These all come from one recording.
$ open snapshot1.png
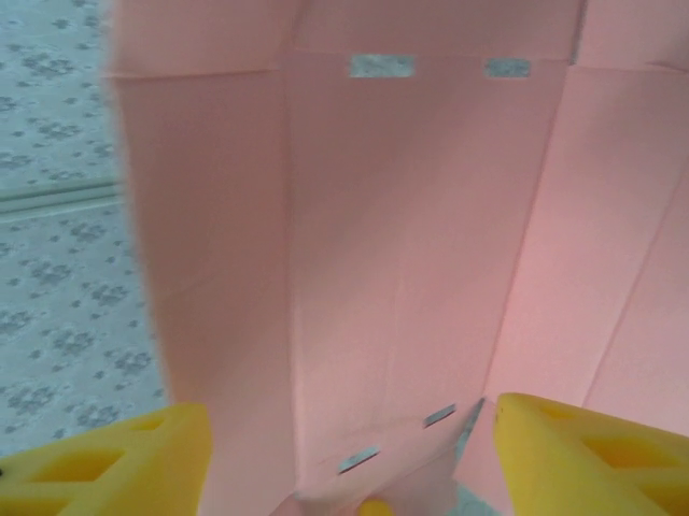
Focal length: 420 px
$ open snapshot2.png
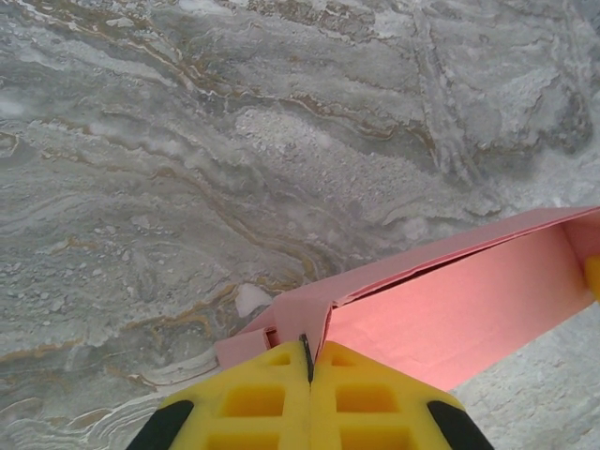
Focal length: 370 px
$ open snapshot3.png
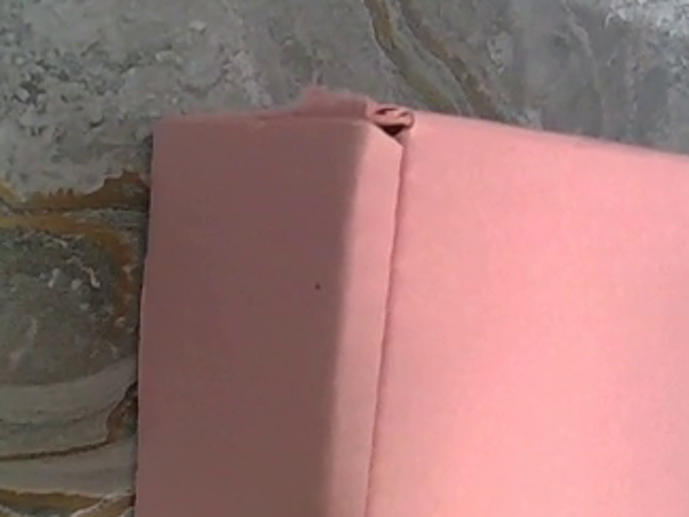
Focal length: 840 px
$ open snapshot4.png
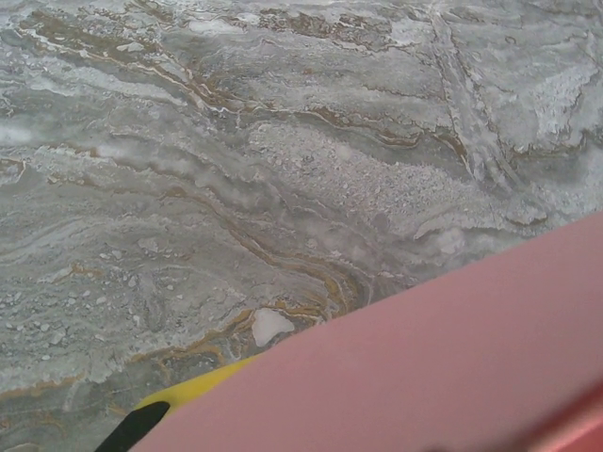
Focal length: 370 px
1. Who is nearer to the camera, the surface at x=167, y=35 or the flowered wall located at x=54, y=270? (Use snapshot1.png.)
The surface at x=167, y=35, by the look of it.
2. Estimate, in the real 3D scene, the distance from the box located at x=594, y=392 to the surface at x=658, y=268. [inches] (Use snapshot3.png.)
About 0.8in, straight-line.
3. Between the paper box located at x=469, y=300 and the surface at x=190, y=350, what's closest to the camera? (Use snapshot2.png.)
The closer one is the paper box located at x=469, y=300.
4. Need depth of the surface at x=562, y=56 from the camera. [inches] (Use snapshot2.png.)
It's about 17.3in away.
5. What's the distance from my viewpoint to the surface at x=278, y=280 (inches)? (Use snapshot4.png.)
8.0in, roughly.
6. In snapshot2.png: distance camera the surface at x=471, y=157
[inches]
About 12.6in.
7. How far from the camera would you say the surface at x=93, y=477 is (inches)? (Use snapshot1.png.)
Maybe 2.9in.
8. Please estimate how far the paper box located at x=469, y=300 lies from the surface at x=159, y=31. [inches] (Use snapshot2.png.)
Roughly 10.2in.
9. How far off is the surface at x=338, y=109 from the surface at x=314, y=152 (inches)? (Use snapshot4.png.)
Estimated: 1.8in.
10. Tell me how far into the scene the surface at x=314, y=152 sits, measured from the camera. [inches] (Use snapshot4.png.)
Close to 9.7in.
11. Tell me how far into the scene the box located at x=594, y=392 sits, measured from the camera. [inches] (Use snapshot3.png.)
The box located at x=594, y=392 sits about 4.2in away.
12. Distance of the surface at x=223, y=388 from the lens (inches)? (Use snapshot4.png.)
Depth: 2.8in.
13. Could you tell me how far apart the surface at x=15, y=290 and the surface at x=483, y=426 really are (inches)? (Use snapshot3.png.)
About 2.3in.
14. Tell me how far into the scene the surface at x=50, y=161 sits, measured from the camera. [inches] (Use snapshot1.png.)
Looks like 24.5in.
